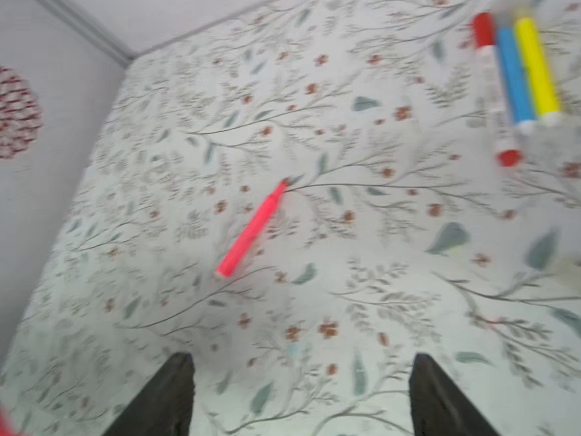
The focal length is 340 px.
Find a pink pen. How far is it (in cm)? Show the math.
Position in the image: (269, 206)
Edges: (221, 275), (286, 180)
Apparent size = sqrt((286 - 221)**2 + (275 - 180)**2) = 115 px
Actual size ~ 11.7 cm
Depth = focal length * actual size / apparent size = 340 * 11.7 / 115 = 34.6 cm
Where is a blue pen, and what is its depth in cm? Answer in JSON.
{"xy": [517, 86], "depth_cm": 27.0}
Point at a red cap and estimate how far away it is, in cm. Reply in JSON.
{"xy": [483, 26], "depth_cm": 30.7}
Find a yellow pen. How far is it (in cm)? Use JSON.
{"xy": [547, 105], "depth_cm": 25.3}
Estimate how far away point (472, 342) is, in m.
0.233
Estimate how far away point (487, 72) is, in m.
0.287
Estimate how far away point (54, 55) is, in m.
0.687
